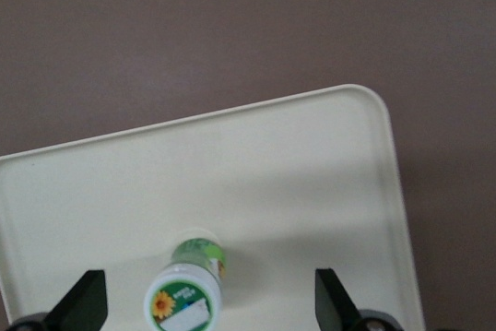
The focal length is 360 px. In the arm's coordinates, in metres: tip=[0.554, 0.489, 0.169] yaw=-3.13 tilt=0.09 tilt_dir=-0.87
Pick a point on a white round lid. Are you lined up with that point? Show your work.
White round lid: at (182, 302)
Where the gripper would land: (236, 195)
Error right in the picture ≈ -0.035 m
Error up in the picture ≈ -0.063 m
Picture right, in the arm's axes = (cos(yaw), sin(yaw)) = (cos(-3.13), sin(-3.13)) = (-1.000, -0.012)
Picture up, in the arm's axes = (-sin(yaw), cos(yaw)) = (0.012, -1.000)
Move = error right × picture right + error up × picture up = -0.035 × (-1.000, -0.012) + (-0.063) × (0.012, -1.000) = (0.034, 0.063) m
New position = tip + move = (0.554, 0.489) + (0.034, 0.063) = (0.588, 0.552) m
Length of the move = √(0.034² + 0.063²) = 0.072 m
Lined up (within 0.02 m)? 0.072 ≥ 0.02, so no
